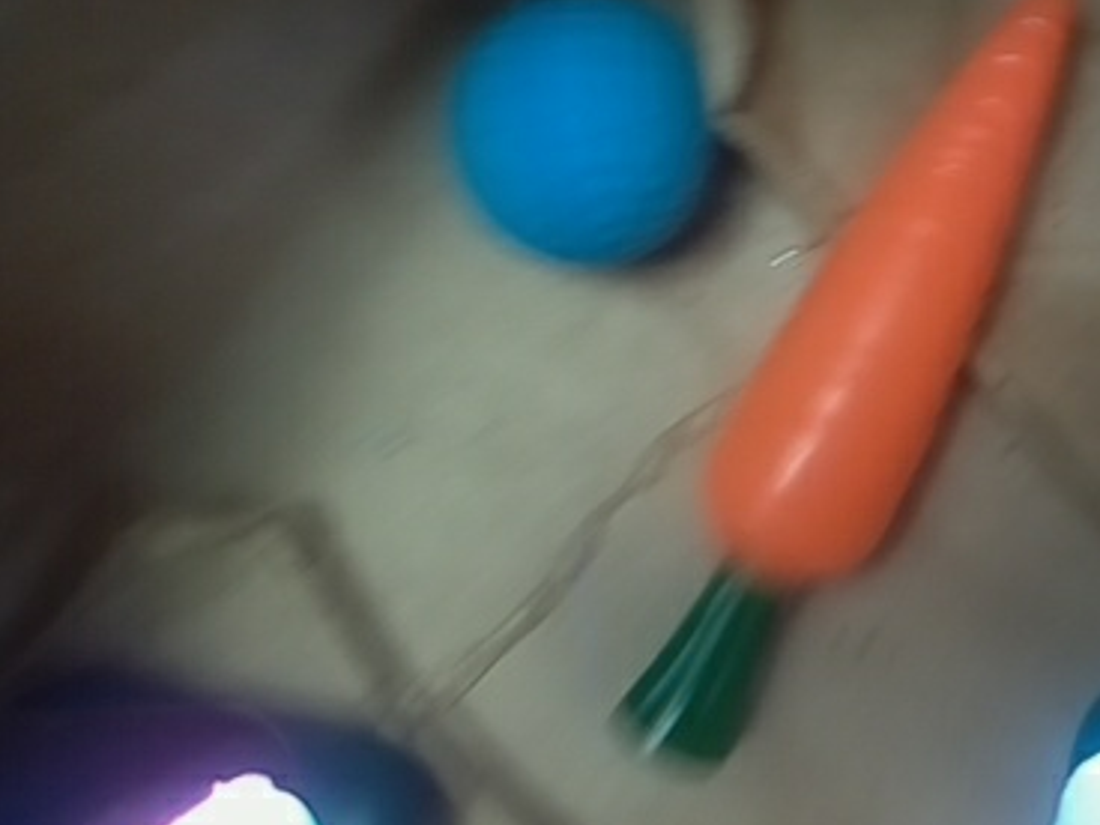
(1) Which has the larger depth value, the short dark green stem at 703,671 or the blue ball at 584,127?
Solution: short dark green stem
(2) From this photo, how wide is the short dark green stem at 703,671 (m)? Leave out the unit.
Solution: 0.016
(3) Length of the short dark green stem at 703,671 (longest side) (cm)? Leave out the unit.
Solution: 3.1
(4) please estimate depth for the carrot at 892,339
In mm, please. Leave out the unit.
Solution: 139
